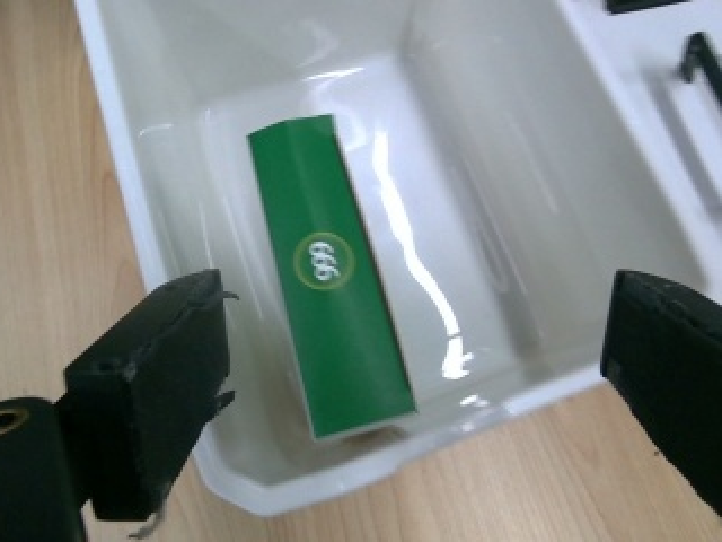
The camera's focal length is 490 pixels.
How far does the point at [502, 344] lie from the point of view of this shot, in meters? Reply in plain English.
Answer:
Seen from the camera, the point at [502, 344] lies at a depth of 0.274 m.
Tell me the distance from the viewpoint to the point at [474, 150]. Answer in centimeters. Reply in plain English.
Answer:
In camera coordinates, the point at [474, 150] has a depth of 30.4 cm.
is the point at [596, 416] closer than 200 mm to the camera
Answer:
No
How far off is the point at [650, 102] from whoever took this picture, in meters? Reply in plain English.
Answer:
The range from the camera to the point at [650, 102] is 0.288 m.
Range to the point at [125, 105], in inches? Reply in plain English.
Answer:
The camera sees the point at [125, 105] at a depth of 7.0 in.
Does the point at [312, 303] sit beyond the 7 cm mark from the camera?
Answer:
Yes
